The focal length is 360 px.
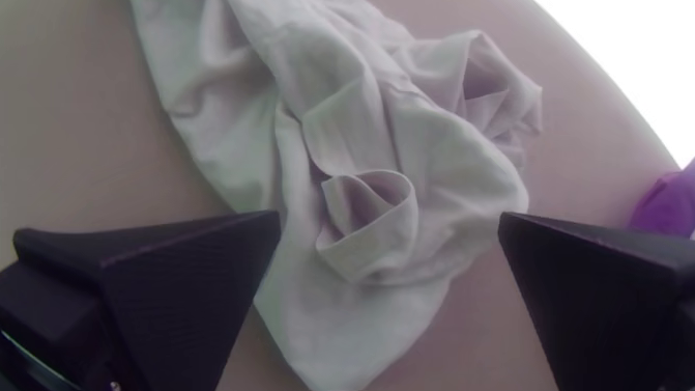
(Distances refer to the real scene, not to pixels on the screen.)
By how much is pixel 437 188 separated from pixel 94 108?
8.93 inches

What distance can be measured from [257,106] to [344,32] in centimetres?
6.5

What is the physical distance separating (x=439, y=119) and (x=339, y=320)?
111 millimetres

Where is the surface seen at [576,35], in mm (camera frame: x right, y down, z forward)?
(220, -147, 266)

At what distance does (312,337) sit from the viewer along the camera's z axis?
17.1cm

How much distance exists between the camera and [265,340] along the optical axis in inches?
7.39

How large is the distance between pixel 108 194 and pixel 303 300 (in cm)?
13.8

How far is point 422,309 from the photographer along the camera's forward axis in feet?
0.586

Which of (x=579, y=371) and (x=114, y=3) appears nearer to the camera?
(x=579, y=371)

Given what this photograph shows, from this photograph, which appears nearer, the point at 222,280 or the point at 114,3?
the point at 222,280

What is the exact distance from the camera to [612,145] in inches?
9.67

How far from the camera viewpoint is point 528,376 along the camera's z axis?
7.90 inches

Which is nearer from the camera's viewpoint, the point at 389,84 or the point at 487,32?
the point at 389,84

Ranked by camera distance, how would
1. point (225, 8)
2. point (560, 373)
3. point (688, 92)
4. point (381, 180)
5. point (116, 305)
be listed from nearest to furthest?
point (116, 305)
point (560, 373)
point (381, 180)
point (225, 8)
point (688, 92)

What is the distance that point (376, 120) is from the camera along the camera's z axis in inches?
6.25

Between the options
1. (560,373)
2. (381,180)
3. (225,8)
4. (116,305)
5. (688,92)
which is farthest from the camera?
(688,92)

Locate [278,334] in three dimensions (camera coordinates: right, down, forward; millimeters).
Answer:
(-36, 72, 170)

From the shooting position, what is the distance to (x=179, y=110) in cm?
19.7

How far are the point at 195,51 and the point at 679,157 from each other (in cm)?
47.1

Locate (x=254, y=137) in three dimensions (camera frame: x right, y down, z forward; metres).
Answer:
(-0.052, -0.031, 0.191)

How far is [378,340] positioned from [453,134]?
0.362 feet

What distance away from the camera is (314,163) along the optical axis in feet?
0.544

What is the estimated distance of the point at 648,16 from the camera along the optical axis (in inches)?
12.14
